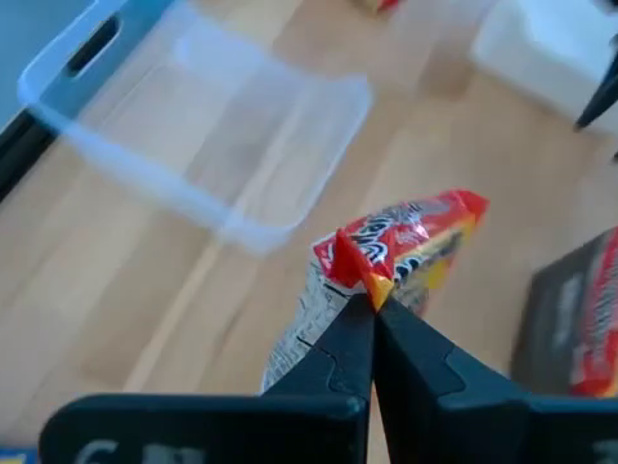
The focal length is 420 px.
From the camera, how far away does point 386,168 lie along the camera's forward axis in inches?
14.81

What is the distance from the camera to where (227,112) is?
368mm

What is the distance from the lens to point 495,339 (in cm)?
33.9

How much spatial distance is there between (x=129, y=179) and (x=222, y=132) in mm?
85

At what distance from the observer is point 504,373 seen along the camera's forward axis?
33.0 cm

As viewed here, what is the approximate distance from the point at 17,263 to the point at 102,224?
0.197ft

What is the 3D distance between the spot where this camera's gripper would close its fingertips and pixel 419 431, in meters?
0.046

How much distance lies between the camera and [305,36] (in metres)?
0.410

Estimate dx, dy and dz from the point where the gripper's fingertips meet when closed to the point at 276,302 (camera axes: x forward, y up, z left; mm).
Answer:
(211, -33, 40)

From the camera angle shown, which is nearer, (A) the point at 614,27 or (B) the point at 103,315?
(B) the point at 103,315

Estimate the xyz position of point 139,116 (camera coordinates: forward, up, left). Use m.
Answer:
(0.353, 0.096, 0.140)

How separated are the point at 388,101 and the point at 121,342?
12.16 inches

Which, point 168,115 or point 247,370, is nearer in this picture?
point 247,370

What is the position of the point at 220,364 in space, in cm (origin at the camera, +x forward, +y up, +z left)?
(29.8, -9.4, 6.2)

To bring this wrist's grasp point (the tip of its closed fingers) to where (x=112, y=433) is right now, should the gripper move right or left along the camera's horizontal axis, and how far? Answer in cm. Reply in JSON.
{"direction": "left", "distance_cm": 3.3}

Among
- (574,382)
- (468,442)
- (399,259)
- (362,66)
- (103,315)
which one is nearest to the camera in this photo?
(468,442)

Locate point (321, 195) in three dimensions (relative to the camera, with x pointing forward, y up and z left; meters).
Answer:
(0.357, 0.031, -0.011)

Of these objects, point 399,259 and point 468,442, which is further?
point 399,259

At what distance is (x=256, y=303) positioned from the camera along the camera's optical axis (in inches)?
12.49

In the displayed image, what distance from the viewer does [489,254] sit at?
1.195 feet

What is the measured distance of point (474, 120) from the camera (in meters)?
0.409

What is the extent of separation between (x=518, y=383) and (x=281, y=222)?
23.0 cm

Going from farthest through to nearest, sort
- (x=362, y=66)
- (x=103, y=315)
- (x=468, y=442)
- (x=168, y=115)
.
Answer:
(x=362, y=66) > (x=168, y=115) > (x=103, y=315) > (x=468, y=442)

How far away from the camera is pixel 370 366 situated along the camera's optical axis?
0.221 feet

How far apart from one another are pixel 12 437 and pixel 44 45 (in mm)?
298

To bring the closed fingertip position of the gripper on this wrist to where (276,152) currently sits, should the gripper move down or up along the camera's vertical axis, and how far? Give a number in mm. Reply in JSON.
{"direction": "up", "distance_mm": 89}
